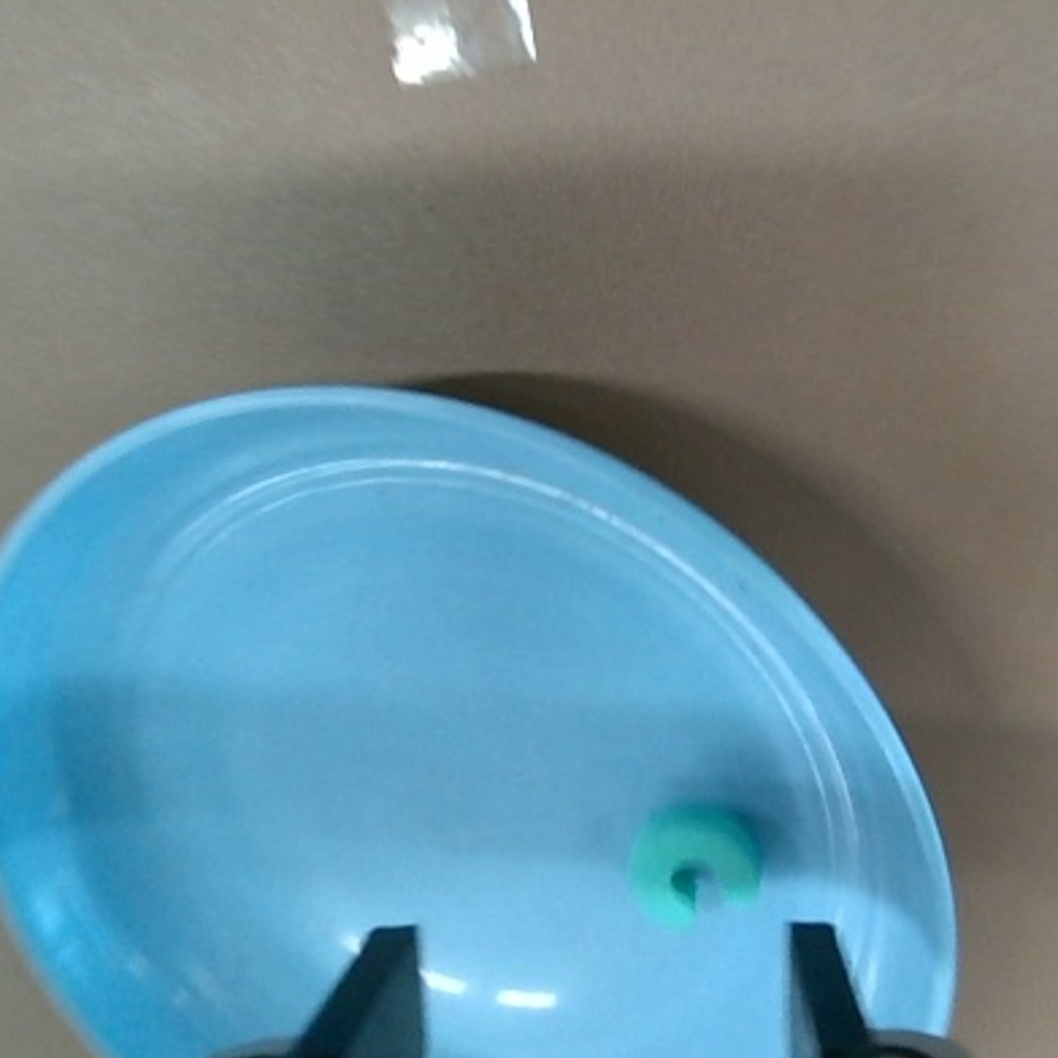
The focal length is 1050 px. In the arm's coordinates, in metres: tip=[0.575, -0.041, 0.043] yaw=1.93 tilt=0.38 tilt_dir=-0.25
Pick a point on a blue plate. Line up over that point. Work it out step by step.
Blue plate: at (328, 664)
Spot straight below the gripper: (662, 830)
Gap right in the picture ≈ -0.068 m
Gap up in the picture ≈ 0.027 m
Picture right, in the arm's axes = (cos(yaw), sin(yaw)) = (cos(1.93), sin(1.93)) = (-0.352, 0.936)
Picture up, in the arm's axes = (-sin(yaw), cos(yaw)) = (-0.936, -0.352)
Move = gap right * picture right + gap up * picture up = -0.068 * (-0.352, 0.936) + 0.027 * (-0.936, -0.352) = (-0.001, -0.073) m
New position = tip + move = (0.575, -0.041) + (-0.001, -0.073) = (0.574, -0.114) m
Length of the move = sqrt((-0.001)^2 + (-0.073)^2) = 0.073 m
Lined up already (within 0.02 m)? 0.073 >= 0.02, so no
